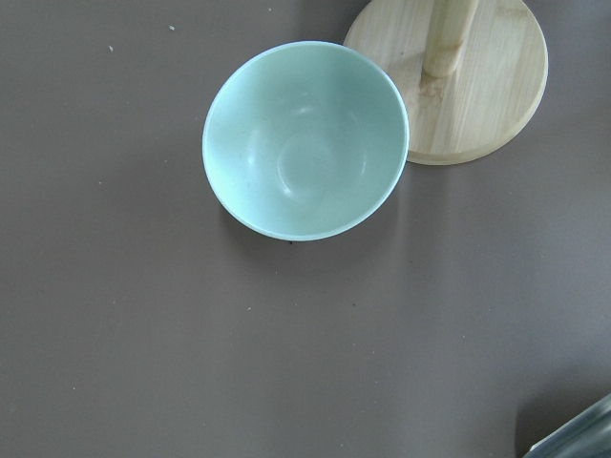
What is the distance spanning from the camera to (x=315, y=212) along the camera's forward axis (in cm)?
31.9

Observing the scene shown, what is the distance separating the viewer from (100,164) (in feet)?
1.21

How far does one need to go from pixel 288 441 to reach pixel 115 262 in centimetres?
19.1

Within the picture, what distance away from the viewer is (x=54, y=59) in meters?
0.39

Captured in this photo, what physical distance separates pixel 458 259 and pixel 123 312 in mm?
257

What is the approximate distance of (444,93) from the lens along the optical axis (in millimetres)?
323

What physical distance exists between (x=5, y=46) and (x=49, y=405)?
1.050 ft

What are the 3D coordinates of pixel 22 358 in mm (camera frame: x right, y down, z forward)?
(-229, 105, 354)

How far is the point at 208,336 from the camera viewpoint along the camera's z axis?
0.33 meters

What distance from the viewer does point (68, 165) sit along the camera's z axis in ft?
1.22

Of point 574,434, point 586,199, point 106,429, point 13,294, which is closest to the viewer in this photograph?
point 574,434

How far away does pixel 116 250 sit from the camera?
1.164 feet

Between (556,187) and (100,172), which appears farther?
(100,172)

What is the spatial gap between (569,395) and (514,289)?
7.6cm

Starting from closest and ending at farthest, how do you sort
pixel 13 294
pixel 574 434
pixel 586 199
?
pixel 574 434
pixel 586 199
pixel 13 294

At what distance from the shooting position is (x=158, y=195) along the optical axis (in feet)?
1.17

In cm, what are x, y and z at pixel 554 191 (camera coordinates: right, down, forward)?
(17.4, -2.6, 31.0)

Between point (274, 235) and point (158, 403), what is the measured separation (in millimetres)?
165

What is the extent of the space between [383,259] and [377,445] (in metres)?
0.13

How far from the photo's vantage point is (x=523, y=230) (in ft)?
1.01

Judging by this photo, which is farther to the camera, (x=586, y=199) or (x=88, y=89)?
(x=88, y=89)

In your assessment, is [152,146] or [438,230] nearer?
[438,230]

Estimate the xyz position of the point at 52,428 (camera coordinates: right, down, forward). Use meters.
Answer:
(-0.198, 0.156, 0.341)
